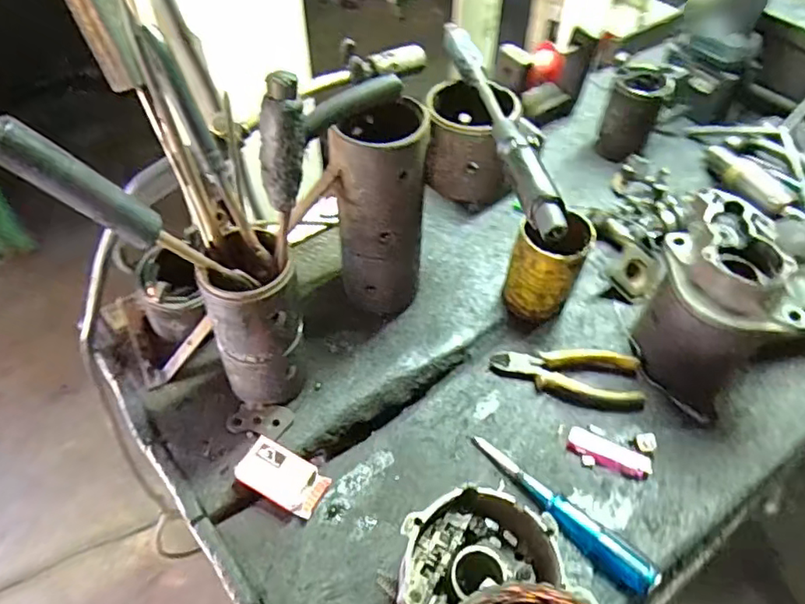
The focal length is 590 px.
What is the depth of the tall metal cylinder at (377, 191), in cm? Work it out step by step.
Opposite edges: (382, 105), (380, 315)
Physical size across the view ≈ 21.5 cm
Apparent size = √((382 - 380)² + (315 - 105)²) = 210 px
Distance from the camera = focal length × physical size / apparent size = 590 × 21.5 / 210 = 60.4 cm
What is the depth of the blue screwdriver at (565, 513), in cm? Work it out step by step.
Opposite edges: (473, 444), (657, 586)
Physical size across the view ≈ 21.1 cm
Apparent size = √((657 - 473)² + (586 - 444)²) = 232 px
Distance from the camera = focal length × physical size / apparent size = 590 × 21.1 / 232 = 53.7 cm
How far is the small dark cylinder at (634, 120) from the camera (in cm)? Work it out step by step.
Opposite edges: (644, 67), (617, 162)
Physical size across the view ≈ 13.9 cm
Apparent size = √((644 - 617)² + (162 - 67)²) = 99 px
Distance from the camera = focal length × physical size / apparent size = 590 × 13.9 / 99 = 82.8 cm
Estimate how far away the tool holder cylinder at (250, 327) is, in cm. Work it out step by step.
Opposite edges: (232, 231), (286, 403)
Physical size across the view ≈ 16.8 cm
Apparent size = √((286 - 232)² + (403 - 231)²) = 180 px
Distance from the camera = focal length × physical size / apparent size = 590 × 16.8 / 180 = 55.1 cm
